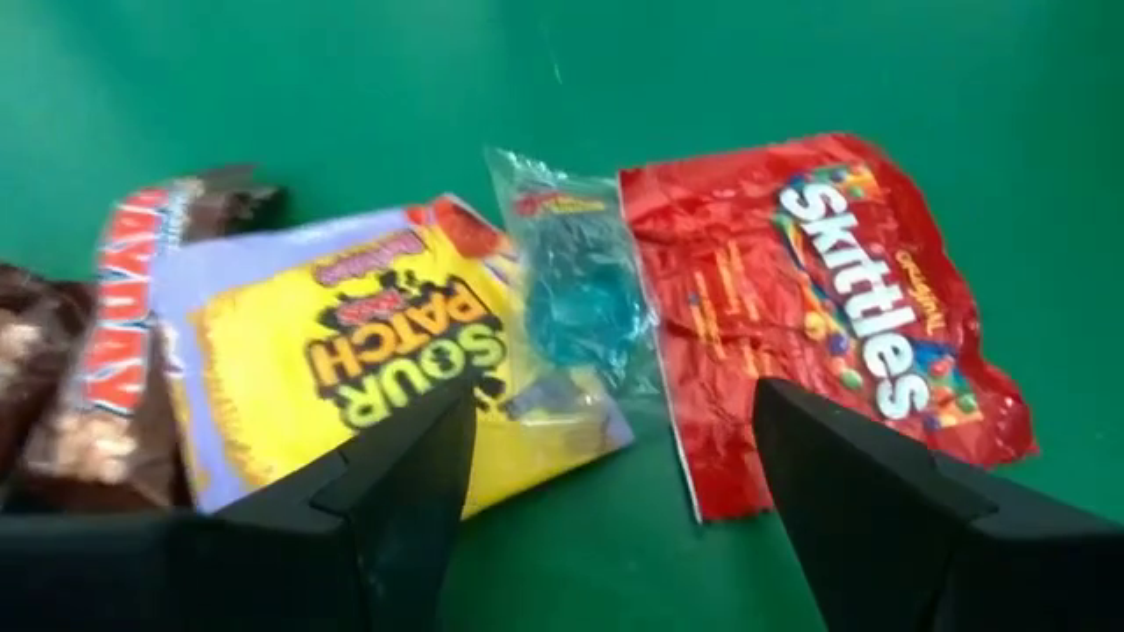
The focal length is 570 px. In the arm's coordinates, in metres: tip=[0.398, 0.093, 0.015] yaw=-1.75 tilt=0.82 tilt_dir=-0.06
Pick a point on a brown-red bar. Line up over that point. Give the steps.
Brown-red bar: pixel (115, 353)
Going straight down, the gripper lands at: (616, 425)
Offset right in the picture ≈ -0.103 m
Offset up in the picture ≈ 0.013 m
Picture right, in the arm's axes = (cos(yaw), sin(yaw)) = (cos(-1.75), sin(-1.75)) = (-0.178, -0.984)
Picture up, in the arm's axes = (-sin(yaw), cos(yaw)) = (0.984, -0.178)
Move = offset right · picture right + offset up · picture up = -0.103 · (-0.178, -0.984) + 0.013 · (0.984, -0.178) = (0.031, 0.099) m
Target = tip + move = (0.398, 0.093) + (0.031, 0.099) = (0.429, 0.192) m
Distance to move = √(0.031² + 0.099²) = 0.104 m
Lined up already (within 0.02 m)? 0.104 ≥ 0.02, so no
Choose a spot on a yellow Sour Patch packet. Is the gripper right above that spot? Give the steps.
Yellow Sour Patch packet: pixel (360, 359)
Going straight down, the gripper lands at: (616, 425)
Offset right in the picture ≈ -0.052 m
Offset up in the picture ≈ 0.011 m
Picture right, in the arm's axes = (cos(yaw), sin(yaw)) = (cos(-1.75), sin(-1.75)) = (-0.178, -0.984)
Picture up, in the arm's axes = (-sin(yaw), cos(yaw)) = (0.984, -0.178)
Move = offset right · picture right + offset up · picture up = -0.052 · (-0.178, -0.984) + 0.011 · (0.984, -0.178) = (0.020, 0.049) m
Target = tip + move = (0.398, 0.093) + (0.020, 0.049) = (0.418, 0.142) m
Distance to move = √(0.020² + 0.049²) = 0.053 m
Lined up (within 0.02 m)? 0.053 ≥ 0.02, so no
